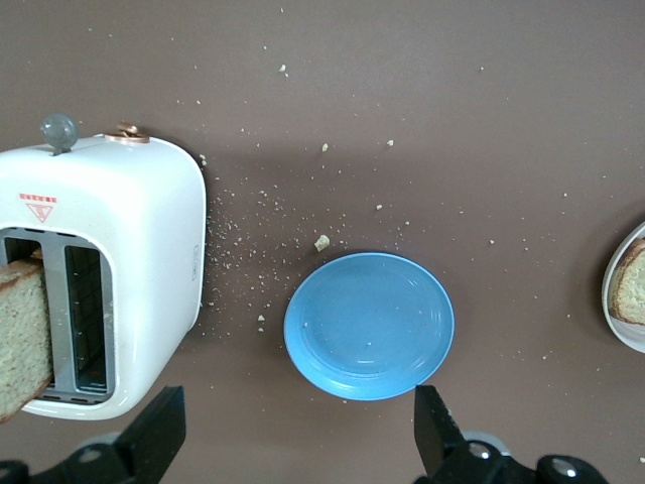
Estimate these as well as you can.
Fingertips to the blue plate seen at x=370, y=318: how far?
[A] 1 inch
[B] 6 inches
[C] 12 inches
[D] 3 inches
Answer:
C
Would you say the toaster seen at x=111, y=207 is left or right of the gripper?
[A] right
[B] left
Answer:
B
how far do I still have to push forward to be even with the toaster seen at x=111, y=207
[A] 2 inches
[B] 4 inches
[C] 3 inches
[D] 1 inch
Answer:
B
